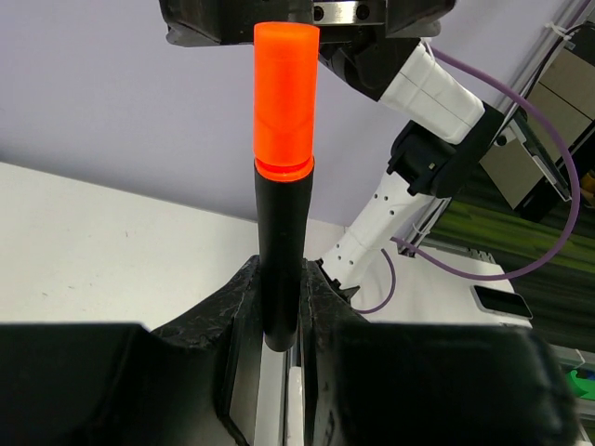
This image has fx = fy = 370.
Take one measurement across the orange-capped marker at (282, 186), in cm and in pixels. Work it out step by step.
True span ≈ 1.6 cm
Edges: (255, 186), (311, 186)
Span in pixels = 311 − 255 = 56 px
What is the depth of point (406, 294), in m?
0.826
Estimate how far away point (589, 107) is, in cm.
271.8
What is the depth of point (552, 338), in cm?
210.5
